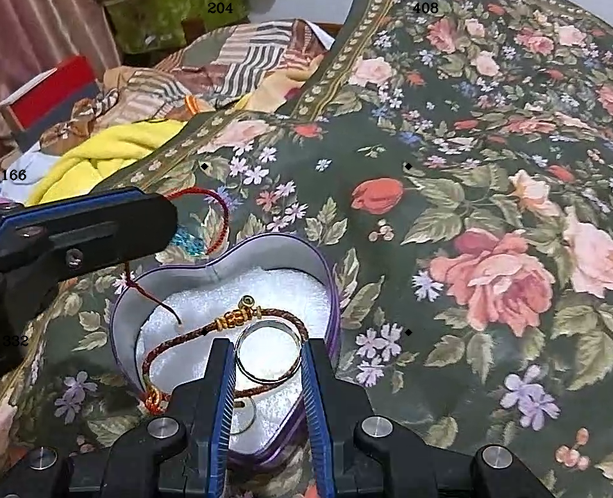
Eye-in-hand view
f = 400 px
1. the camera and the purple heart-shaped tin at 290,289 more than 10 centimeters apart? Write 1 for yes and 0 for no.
1
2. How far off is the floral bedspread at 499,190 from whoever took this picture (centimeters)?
20.1 centimeters
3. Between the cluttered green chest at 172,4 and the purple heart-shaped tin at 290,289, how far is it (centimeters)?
140.5 centimeters
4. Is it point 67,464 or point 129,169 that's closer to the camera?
point 67,464
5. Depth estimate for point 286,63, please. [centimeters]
83.8 centimeters
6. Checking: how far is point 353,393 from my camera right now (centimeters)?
9.1 centimeters
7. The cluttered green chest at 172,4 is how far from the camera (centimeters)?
116.1 centimeters
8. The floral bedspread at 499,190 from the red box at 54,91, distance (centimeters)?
109.4 centimeters
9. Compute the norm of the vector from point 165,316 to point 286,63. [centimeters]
80.8 centimeters
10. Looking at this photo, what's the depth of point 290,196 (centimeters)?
23.5 centimeters
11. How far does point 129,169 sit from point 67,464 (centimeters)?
27.5 centimeters
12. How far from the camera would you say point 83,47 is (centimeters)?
131.8 centimeters
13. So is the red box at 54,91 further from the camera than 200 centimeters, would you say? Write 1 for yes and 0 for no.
0
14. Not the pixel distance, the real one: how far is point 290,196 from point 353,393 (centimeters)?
16.0 centimeters
